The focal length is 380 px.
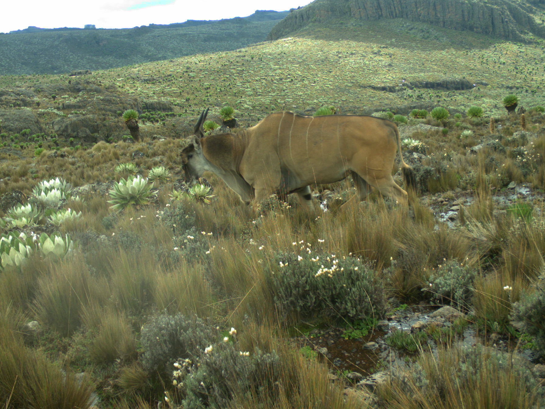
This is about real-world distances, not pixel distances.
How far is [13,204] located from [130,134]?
68.6 ft

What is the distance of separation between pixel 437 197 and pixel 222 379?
6.29 meters

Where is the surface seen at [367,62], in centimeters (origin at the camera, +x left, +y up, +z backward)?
(-1785, 2675, -7094)

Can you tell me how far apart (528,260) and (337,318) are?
1809mm

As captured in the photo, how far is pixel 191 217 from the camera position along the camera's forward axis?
6.19m

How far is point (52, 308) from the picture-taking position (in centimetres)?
331

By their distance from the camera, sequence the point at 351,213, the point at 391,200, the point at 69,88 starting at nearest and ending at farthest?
the point at 351,213
the point at 391,200
the point at 69,88

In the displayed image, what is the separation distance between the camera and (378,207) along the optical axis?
5.59 metres

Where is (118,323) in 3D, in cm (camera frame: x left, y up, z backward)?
(116, -90, -285)

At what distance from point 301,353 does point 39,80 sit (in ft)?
246

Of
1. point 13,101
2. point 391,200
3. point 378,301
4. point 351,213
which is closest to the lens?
point 378,301

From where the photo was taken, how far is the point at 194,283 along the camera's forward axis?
3430 mm

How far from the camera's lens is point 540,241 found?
3.58m

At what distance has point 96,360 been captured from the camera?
2.70m

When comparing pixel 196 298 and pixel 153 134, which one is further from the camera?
pixel 153 134

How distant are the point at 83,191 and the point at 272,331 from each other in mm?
10334

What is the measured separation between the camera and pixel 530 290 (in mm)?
2829

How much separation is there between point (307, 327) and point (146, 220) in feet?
13.4

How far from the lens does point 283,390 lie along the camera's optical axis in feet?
6.37

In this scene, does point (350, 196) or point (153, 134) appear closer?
point (350, 196)

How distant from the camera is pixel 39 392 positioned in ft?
7.01

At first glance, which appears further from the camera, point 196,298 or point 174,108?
point 174,108

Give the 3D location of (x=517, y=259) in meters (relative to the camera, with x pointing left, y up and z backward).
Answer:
(-2.19, -0.49, -3.44)
